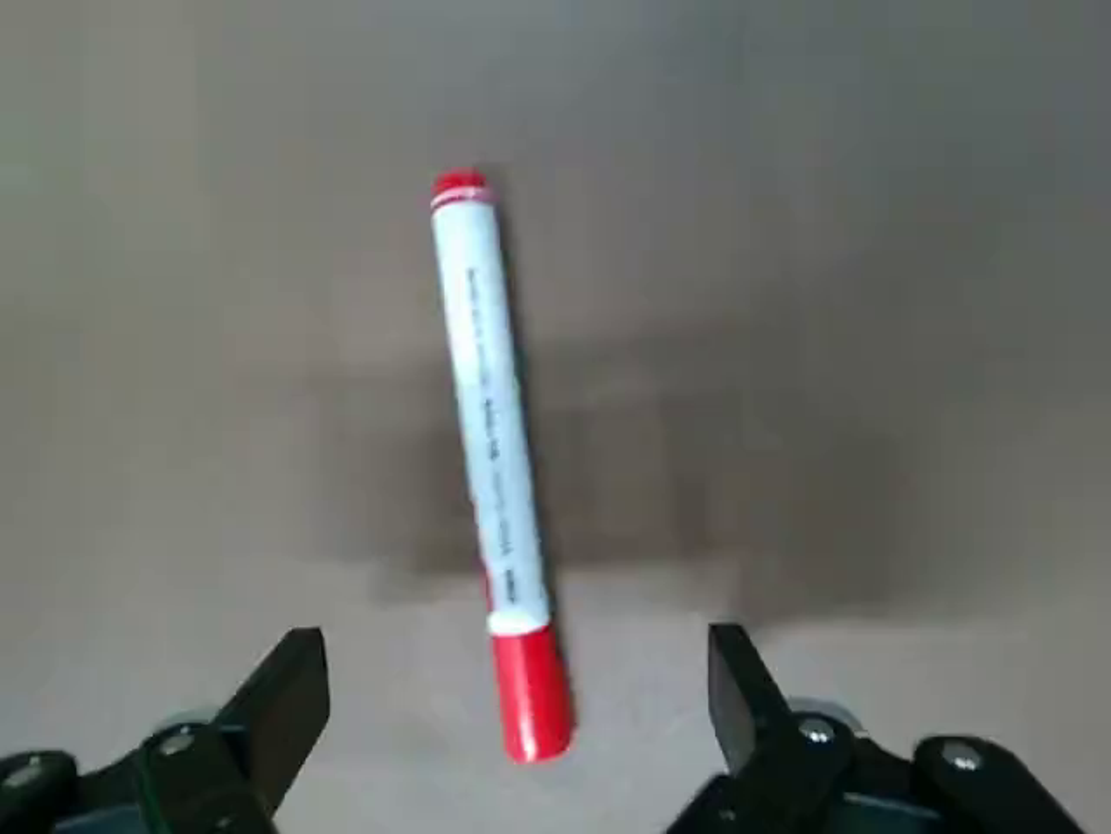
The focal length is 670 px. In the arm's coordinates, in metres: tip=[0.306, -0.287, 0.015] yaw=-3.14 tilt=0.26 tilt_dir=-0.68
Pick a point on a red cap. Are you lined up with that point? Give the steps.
Red cap: at (530, 697)
Where the gripper would land: (522, 653)
Error right in the picture ~ 0.002 m
Error up in the picture ~ -0.010 m
Picture right, in the arm's axes = (cos(yaw), sin(yaw)) = (cos(-3.14), sin(-3.14)) = (-1.000, -0.002)
Picture up, in the arm's axes = (-sin(yaw), cos(yaw)) = (0.002, -1.000)
Move = error right * picture right + error up * picture up = 0.002 * (-1.000, -0.002) + (-0.010) * (0.002, -1.000) = (-0.002, 0.010) m
Goal = tip + move = (0.306, -0.287) + (-0.002, 0.010) = (0.304, -0.277) m
Length of the move = sqrt((-0.002)**2 + 0.010**2) = 0.010 m
Lined up (within 0.02 m)? 0.010 < 0.02, so yes
